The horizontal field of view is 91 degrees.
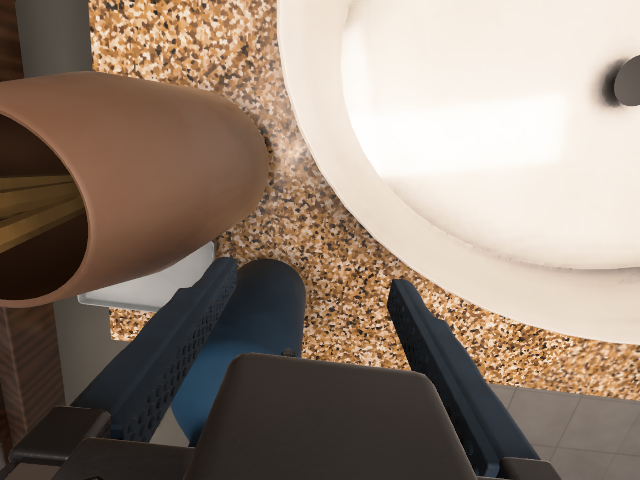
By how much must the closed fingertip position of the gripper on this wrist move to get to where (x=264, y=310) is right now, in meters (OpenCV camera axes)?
(-0.038, 0.030, 0.070)

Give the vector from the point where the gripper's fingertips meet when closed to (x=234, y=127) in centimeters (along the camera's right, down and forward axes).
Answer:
(-5.4, -9.7, 4.3)

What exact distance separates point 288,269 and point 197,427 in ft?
0.565

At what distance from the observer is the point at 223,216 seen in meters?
0.187

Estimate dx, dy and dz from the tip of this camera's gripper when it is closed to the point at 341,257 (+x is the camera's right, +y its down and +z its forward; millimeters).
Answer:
(26, -4, 171)

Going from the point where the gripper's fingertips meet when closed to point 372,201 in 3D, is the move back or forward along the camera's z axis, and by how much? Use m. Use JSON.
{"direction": "forward", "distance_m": 0.082}

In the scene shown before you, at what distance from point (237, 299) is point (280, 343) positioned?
57 mm

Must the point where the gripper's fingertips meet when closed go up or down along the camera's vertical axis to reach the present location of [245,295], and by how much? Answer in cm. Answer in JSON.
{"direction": "down", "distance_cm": 2.2}

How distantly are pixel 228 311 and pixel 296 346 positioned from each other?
5.7 centimetres

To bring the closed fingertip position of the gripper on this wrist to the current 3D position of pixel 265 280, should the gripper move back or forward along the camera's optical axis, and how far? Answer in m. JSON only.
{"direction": "forward", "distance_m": 0.115}

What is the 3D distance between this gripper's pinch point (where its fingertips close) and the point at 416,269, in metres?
0.105

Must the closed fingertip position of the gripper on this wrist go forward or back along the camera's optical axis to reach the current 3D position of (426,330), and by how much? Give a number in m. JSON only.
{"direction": "back", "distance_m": 0.046}

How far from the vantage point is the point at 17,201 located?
9.8 centimetres

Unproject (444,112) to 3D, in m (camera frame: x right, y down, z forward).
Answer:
(0.114, -0.117, 0.289)

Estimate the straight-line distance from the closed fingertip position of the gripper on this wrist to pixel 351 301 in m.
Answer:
0.197

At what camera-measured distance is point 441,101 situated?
0.940 ft

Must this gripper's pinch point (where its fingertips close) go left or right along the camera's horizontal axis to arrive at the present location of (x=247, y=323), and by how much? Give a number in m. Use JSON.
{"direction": "left", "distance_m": 0.046}

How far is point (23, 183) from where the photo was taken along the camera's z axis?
10.6 centimetres

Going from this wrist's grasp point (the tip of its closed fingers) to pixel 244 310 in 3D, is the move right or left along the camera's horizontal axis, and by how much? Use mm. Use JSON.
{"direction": "left", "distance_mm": 52}

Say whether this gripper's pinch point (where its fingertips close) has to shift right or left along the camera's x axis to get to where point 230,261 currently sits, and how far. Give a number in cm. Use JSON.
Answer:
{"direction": "left", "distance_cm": 4.1}
